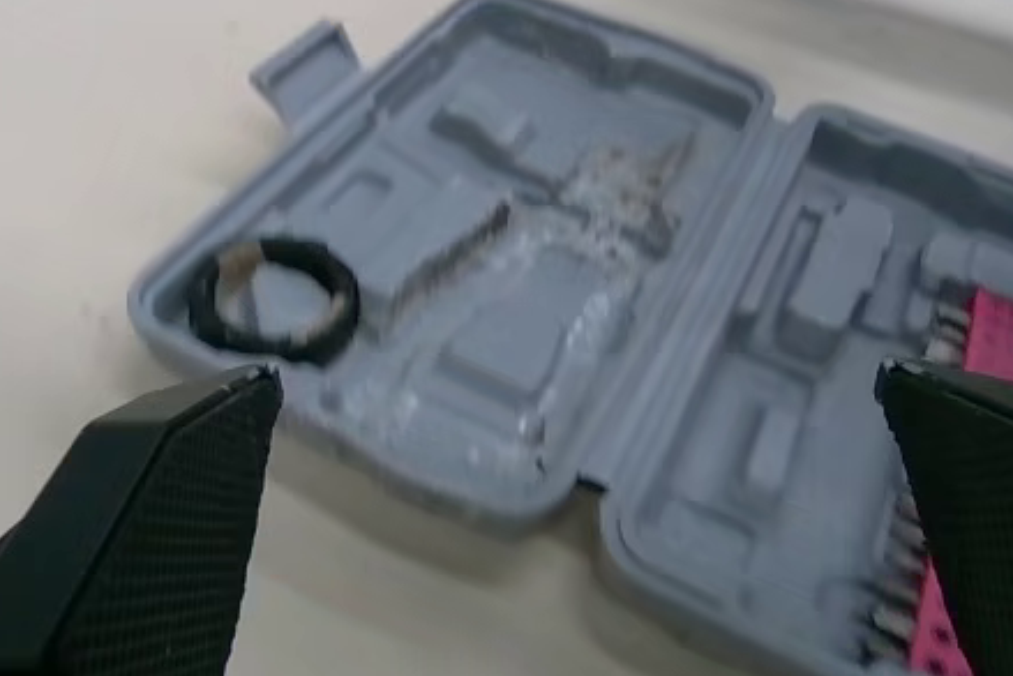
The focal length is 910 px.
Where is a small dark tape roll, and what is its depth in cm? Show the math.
Location: (326, 338)
Edges: (190, 282), (359, 310)
Span in the image = √((359 - 190)² + (310 - 282)²) = 171 px
Physical span ≈ 4.4 cm
Distance = focal length · physical span / span in the image = 910 · 4.4 / 171 = 23.4 cm
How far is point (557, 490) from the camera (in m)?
0.198
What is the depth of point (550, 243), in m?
0.260
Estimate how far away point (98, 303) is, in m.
0.242
